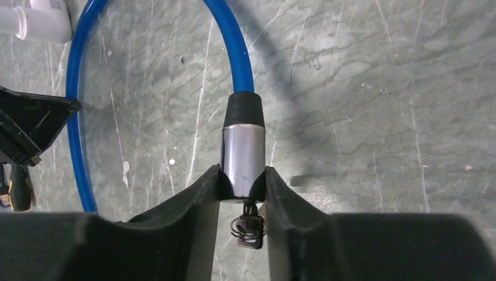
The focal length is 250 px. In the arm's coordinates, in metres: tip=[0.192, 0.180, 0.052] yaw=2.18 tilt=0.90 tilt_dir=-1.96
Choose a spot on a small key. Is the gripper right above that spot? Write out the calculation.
Small key: pixel (250, 225)
Spot straight below the gripper: (277, 158)
Error right in the picture ≈ 0.018 m (as if seen from straight overhead; perspective puts the point's pixel left of the landing spot)
Error up in the picture ≈ -0.022 m
Picture right, in the arm's axes = (cos(yaw), sin(yaw)) = (cos(2.18), sin(2.18)) = (-0.572, 0.820)
Picture up, in the arm's axes = (-sin(yaw), cos(yaw)) = (-0.820, -0.572)
Move = error right * picture right + error up * picture up = 0.018 * (-0.572, 0.820) + (-0.022) * (-0.820, -0.572) = (0.008, 0.027) m
Target = tip + move = (0.192, 0.180) + (0.008, 0.027) = (0.200, 0.207) m
Distance to move = sqrt(0.008^2 + 0.027^2) = 0.028 m
Lined up (within 0.02 m)? 0.028 >= 0.02, so no
